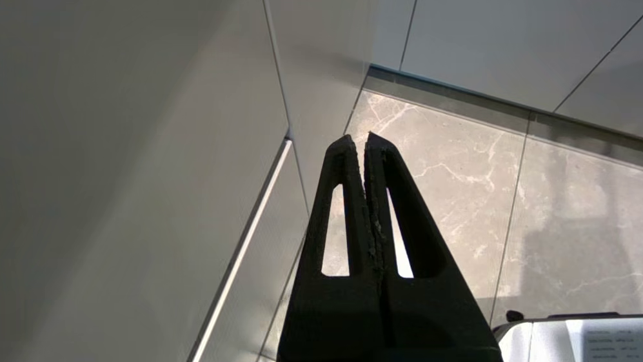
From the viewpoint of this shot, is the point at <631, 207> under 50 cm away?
no

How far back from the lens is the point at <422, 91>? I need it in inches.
38.8 in

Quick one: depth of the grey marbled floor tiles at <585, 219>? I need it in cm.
87.4 cm

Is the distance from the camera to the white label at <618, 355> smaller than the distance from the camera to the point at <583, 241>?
yes

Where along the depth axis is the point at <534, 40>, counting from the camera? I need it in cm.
69.7 cm

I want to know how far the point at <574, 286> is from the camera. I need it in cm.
83.3 cm

